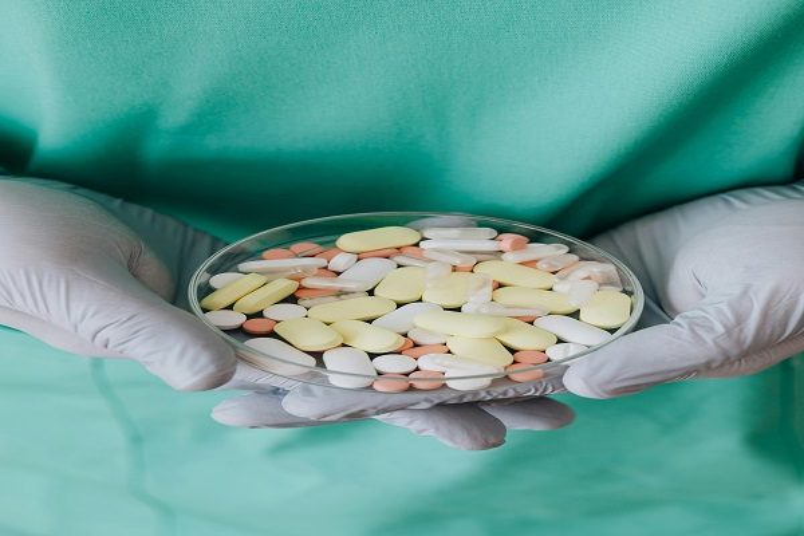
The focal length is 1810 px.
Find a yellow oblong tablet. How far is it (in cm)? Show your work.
Location: (353, 310)
Endpoints: (307, 314), (395, 304)
Apparent span = √((395 − 307)² + (314 − 304)²) = 89 px
Actual span ≈ 2.0 cm
Depth = focal length × actual span / apparent span = 1810 × 2.0 / 89 = 40.7 cm
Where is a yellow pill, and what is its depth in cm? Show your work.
Location: (460, 323)
Endpoints: (413, 319), (504, 327)
Apparent span = √((504 − 413)² + (327 − 319)²) = 91 px
Actual span ≈ 2.0 cm
Depth = focal length × actual span / apparent span = 1810 × 2.0 / 91 = 39.8 cm
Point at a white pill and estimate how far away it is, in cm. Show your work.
Location: (572, 330)
Endpoints: (533, 320), (607, 338)
Apparent span = √((607 − 533)² + (338 − 320)²) = 76 px
Actual span ≈ 1.6 cm
Depth = focal length × actual span / apparent span = 1810 × 1.6 / 76 = 38.1 cm
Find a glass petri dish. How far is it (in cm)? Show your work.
Location: (377, 220)
Endpoints: (188, 292), (642, 292)
Apparent span = 642 − 188 = 454 px
Actual span ≈ 10.8 cm
Depth = focal length × actual span / apparent span = 1810 × 10.8 / 454 = 43.1 cm
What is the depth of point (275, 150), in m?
0.451
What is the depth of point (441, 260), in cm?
42.4
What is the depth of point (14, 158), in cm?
46.5
